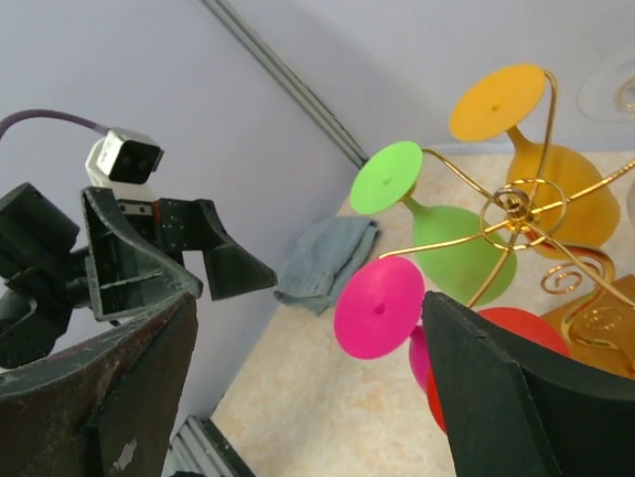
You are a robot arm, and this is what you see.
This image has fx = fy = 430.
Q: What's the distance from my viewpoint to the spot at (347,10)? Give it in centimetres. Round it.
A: It's about 71 centimetres away.
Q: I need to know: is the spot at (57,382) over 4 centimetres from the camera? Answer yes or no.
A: Yes.
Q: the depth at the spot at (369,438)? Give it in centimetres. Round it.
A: Roughly 63 centimetres.
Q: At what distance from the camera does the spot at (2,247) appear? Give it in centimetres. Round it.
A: It's about 36 centimetres away.
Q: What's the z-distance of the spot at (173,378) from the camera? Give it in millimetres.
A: Close to 123 millimetres.
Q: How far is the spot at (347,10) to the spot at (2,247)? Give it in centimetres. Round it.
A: Roughly 61 centimetres.
